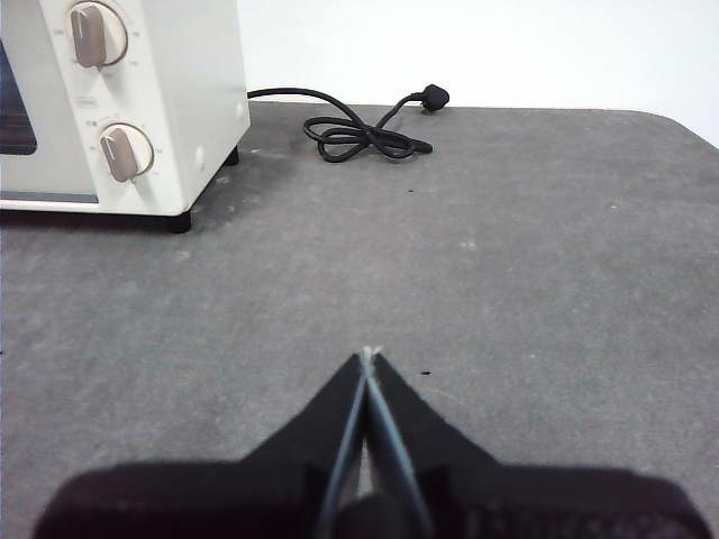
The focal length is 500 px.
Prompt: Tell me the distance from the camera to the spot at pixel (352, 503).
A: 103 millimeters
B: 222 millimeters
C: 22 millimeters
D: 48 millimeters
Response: A

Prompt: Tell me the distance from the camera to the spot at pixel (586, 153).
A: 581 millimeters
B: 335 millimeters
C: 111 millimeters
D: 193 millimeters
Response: A

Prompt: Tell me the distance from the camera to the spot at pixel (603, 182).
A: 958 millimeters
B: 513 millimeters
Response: B

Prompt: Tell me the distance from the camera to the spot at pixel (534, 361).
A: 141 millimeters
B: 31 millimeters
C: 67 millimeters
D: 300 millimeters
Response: D

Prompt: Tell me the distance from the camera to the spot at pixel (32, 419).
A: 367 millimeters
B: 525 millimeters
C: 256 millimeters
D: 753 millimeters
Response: C

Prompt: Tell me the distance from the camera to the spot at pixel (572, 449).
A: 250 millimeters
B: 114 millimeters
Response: A

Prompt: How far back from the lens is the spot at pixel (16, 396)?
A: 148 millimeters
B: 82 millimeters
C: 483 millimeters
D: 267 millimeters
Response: D

